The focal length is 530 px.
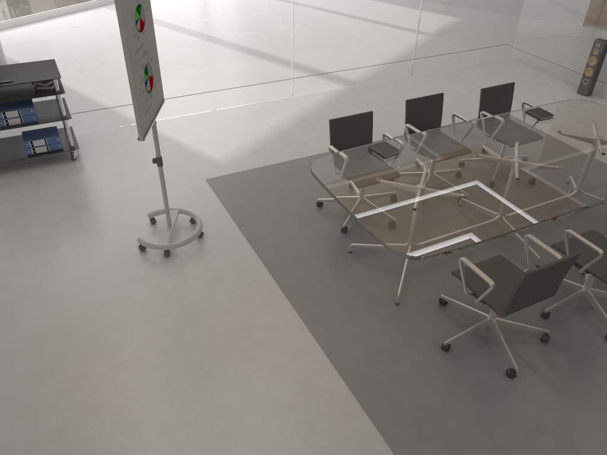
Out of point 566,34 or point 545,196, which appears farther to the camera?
point 566,34

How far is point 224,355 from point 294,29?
14.2 ft

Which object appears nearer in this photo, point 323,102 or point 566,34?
point 323,102

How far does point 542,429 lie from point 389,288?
1336 millimetres

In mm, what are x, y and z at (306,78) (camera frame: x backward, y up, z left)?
(-6693, 1898, -34)

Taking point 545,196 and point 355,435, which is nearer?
point 355,435

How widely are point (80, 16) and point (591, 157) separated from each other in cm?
479

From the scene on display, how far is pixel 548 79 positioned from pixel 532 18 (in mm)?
951

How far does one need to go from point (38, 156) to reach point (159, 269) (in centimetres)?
210

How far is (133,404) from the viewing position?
3.00m

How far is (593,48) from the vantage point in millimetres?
6690

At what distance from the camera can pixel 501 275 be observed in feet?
10.9

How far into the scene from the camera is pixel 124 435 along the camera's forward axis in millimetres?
2847

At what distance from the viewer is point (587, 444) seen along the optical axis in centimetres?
286

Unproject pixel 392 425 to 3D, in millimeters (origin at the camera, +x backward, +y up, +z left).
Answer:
(-2926, -1104, -497)

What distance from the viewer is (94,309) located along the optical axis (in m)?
3.61

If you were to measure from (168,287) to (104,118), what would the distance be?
285 cm

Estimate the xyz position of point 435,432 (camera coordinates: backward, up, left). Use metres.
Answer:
(-2.89, -1.13, -0.73)

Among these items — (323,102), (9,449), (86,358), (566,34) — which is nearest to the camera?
(9,449)

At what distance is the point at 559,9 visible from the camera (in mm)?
7173

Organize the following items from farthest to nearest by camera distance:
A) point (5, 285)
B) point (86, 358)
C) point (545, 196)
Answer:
point (5, 285) → point (545, 196) → point (86, 358)

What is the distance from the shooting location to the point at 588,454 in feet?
9.22

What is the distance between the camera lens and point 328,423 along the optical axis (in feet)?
9.62
